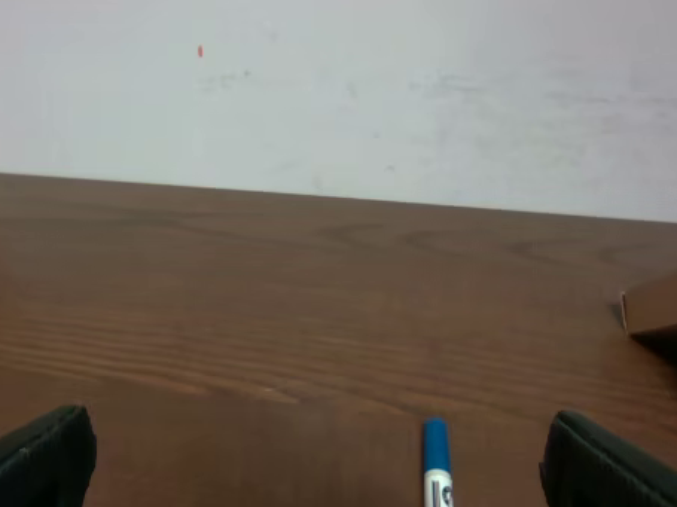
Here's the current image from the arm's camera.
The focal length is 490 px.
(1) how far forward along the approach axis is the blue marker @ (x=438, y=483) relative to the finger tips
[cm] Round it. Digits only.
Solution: 11
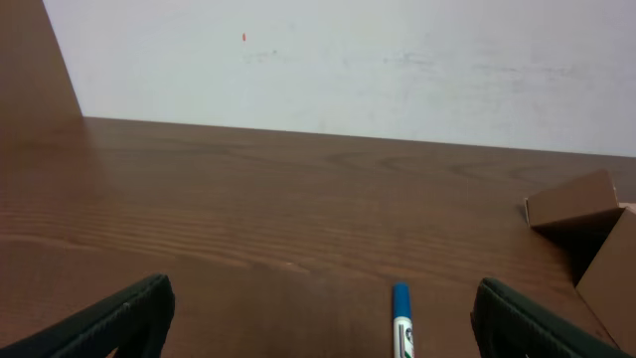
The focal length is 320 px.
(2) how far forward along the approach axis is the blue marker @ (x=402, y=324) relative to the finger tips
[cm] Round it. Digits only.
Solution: 11
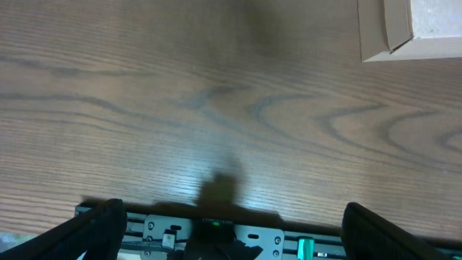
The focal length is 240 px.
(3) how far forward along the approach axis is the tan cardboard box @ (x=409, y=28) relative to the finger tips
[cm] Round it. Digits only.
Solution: 22
